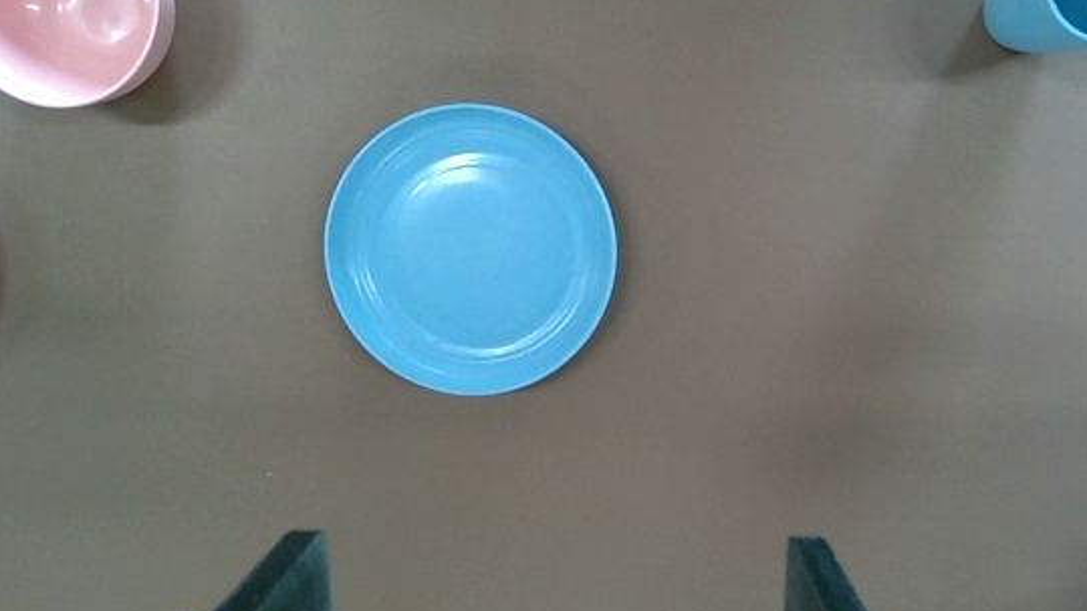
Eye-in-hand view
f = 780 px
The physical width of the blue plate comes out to 20 cm.
